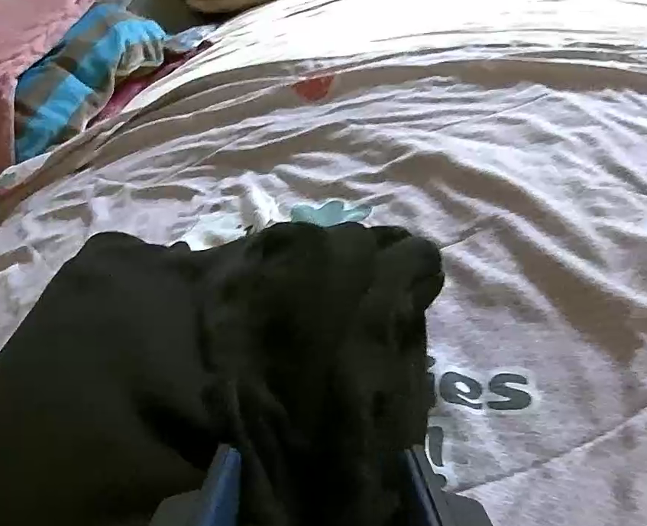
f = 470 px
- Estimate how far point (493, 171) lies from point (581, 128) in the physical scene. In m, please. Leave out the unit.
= 0.090
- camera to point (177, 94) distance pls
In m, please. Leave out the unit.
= 0.536
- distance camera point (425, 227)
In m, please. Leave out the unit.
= 0.242
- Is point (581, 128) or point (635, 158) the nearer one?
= point (635, 158)
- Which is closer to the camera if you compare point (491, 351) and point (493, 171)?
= point (491, 351)
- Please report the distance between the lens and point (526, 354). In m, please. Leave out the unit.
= 0.168
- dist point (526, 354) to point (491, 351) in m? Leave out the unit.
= 0.014
